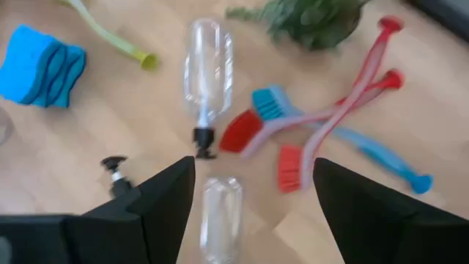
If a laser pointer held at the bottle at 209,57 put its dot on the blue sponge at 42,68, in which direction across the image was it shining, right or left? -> Left.
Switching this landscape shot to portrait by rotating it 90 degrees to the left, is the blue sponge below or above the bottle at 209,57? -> Below.
